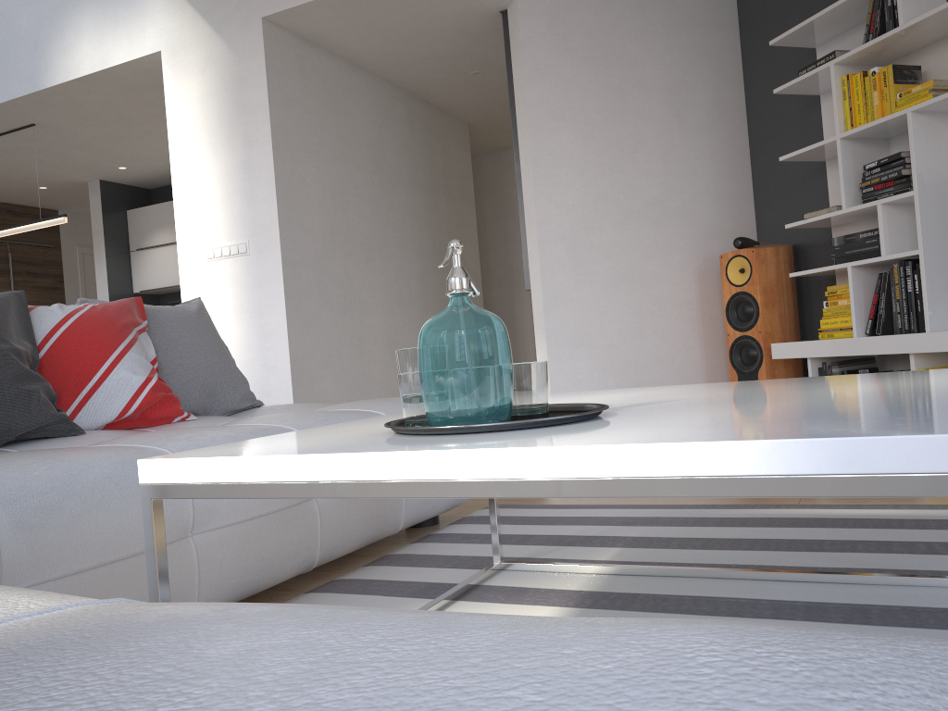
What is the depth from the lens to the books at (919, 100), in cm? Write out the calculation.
Edge pixels: (896, 108), (947, 91)
True span across the line of sight ≈ 23.7 cm
Span in the image = √((947 - 896)² + (108 - 91)²) = 54 px
Focal length ≈ 820 px
Distance from the camera = focal length × true span / span in the image = 820 × 23.7 / 54 = 359.9 cm
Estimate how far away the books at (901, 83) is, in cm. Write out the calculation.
Edge pixels: (893, 64), (893, 112)
True span across the line of sight ≈ 21.3 cm
Span in the image = 112 - 64 = 48 px
Distance from the camera = focal length × true span / span in the image = 820 × 21.3 / 48 = 363.9 cm
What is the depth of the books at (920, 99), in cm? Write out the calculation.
Edge pixels: (895, 109), (945, 90)
True span across the line of sight ≈ 23.1 cm
Span in the image = √((945 - 895)² + (109 - 90)²) = 53 px
Distance from the camera = focal length × true span / span in the image = 820 × 23.1 / 53 = 357.4 cm
